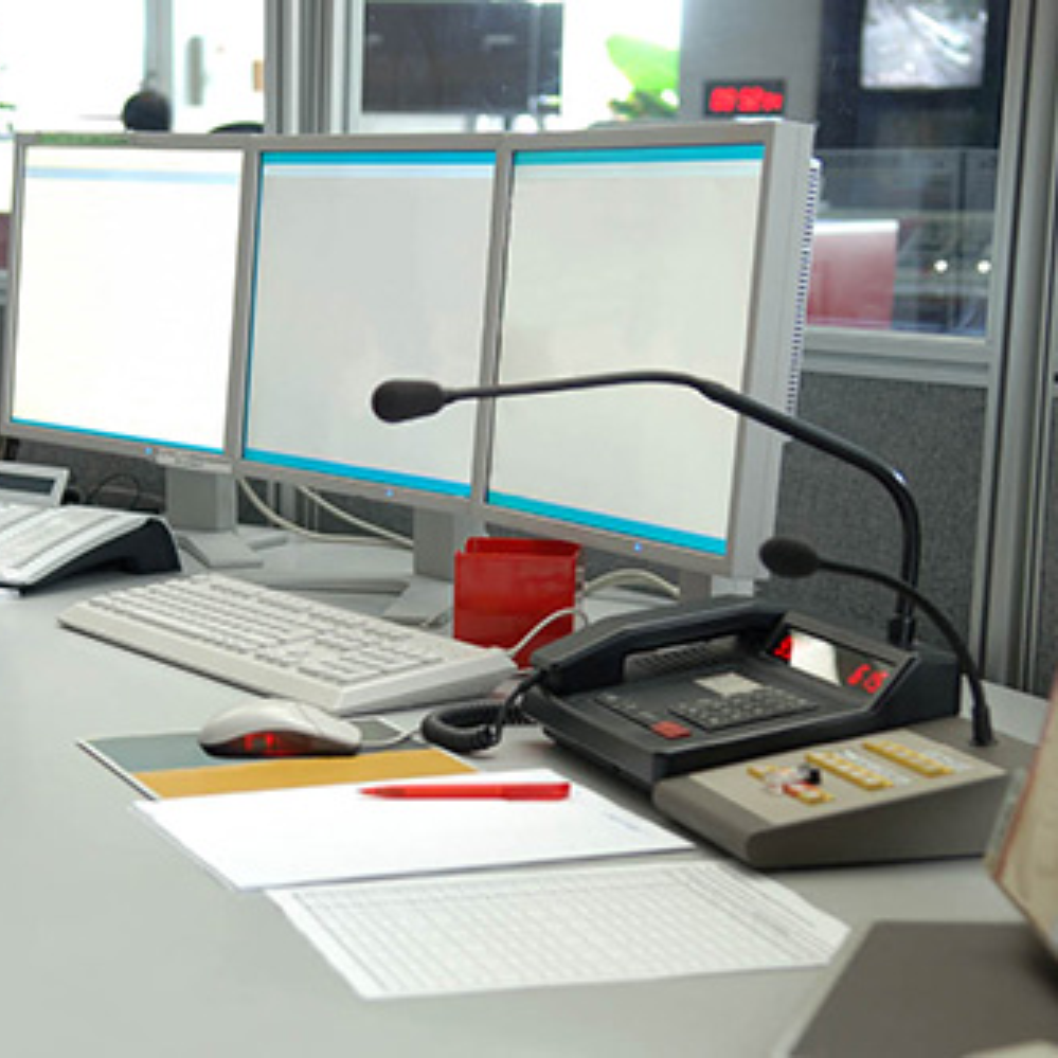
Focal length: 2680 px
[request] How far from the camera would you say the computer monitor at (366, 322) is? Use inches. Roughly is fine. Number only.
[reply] 98
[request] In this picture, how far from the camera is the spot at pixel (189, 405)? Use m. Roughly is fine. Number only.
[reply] 2.67
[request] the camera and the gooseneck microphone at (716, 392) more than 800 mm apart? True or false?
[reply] True.
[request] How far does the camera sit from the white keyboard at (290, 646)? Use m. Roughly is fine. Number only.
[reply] 2.20
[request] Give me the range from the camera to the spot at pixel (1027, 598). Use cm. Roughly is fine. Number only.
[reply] 221
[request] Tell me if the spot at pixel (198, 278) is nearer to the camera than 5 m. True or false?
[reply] True.
